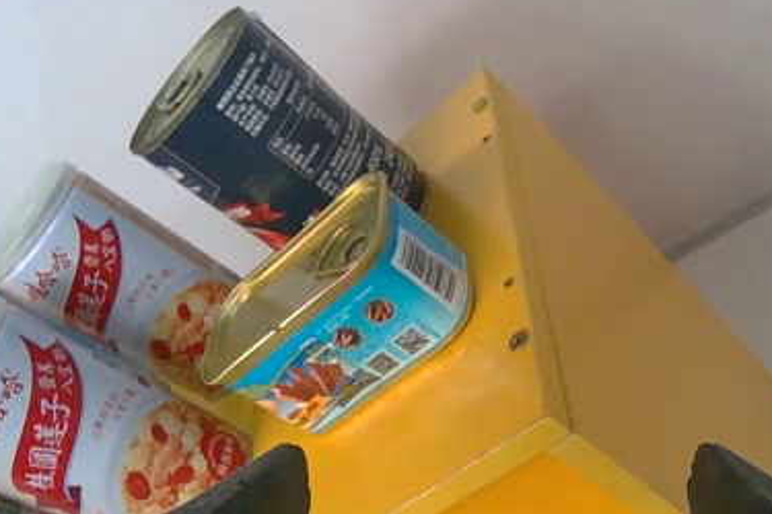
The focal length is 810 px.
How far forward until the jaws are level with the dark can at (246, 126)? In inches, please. 7.4in
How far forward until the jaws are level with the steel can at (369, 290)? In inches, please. 4.3in
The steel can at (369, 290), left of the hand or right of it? left
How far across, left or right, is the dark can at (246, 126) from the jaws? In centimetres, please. 9.8cm left
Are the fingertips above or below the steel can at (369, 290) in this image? below
